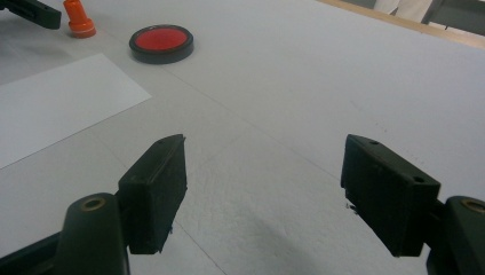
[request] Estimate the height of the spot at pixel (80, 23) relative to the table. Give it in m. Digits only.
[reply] 0.016
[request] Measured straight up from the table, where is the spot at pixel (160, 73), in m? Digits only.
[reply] 0.000
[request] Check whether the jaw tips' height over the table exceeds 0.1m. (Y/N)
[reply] N
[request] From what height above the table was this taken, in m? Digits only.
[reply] 0.139
